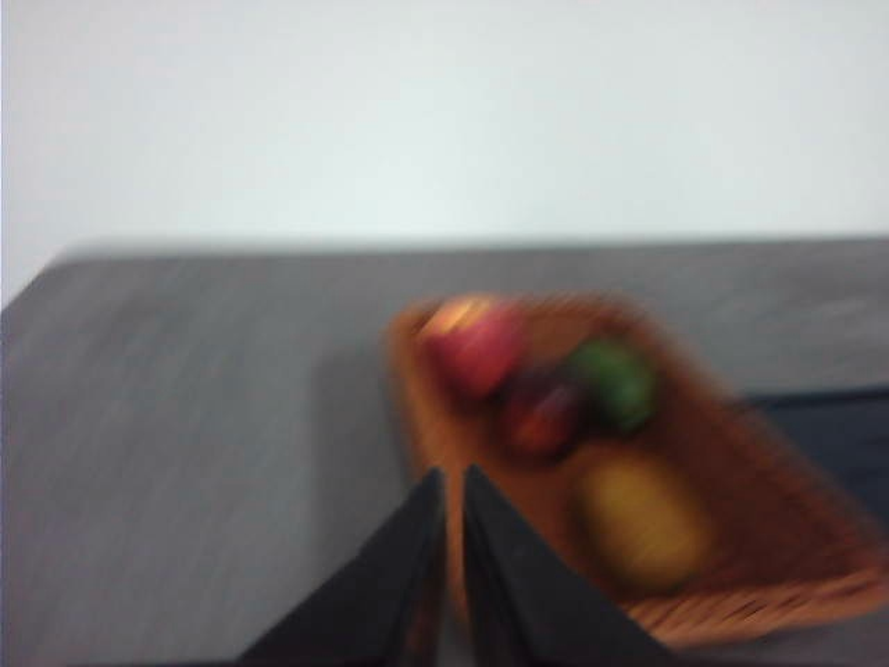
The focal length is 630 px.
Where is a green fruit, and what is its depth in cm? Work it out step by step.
Position in the image: (616, 375)
Edge pixels: (590, 341), (644, 422)
Size in the image = √((644 − 590)² + (422 − 341)²) = 97 px
Real size ≈ 6.9 cm
Distance = focal length × real size / size in the image = 630 × 6.9 / 97 = 44.8 cm
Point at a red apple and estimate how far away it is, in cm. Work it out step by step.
Position in the image: (542, 416)
Edge pixels: (533, 456), (552, 368)
Size in the image = √((552 − 533)² + (456 − 368)²) = 90 px
Real size ≈ 5.5 cm
Distance = focal length × real size / size in the image = 630 × 5.5 / 90 = 38.5 cm
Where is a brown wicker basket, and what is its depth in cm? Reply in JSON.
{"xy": [800, 556], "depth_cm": 30.9}
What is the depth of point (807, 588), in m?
0.264
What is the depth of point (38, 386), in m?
0.467
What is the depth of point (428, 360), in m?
0.444
